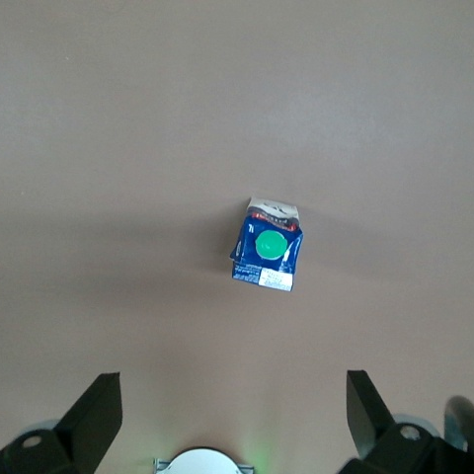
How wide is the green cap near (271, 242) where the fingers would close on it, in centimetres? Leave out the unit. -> 3.4
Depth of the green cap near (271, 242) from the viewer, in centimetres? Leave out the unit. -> 43.0
